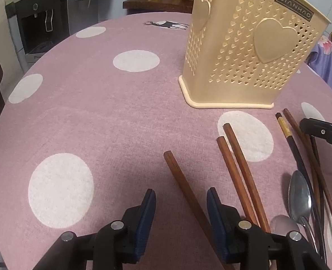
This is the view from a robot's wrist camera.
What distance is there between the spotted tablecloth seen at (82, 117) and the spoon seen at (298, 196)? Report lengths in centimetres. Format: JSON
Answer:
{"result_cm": 23.3}
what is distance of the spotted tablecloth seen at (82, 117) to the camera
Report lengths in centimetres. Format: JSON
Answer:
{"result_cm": 17.0}
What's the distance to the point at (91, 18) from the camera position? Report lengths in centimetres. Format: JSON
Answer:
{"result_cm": 65.1}
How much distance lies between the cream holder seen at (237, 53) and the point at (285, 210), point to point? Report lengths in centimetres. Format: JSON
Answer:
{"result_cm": 15.8}
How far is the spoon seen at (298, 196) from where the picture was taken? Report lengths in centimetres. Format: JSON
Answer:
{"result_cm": 11.9}
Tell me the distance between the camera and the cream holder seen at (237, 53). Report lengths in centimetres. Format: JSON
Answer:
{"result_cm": 13.8}
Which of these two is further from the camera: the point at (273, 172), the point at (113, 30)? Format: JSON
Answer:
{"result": "point at (113, 30)"}
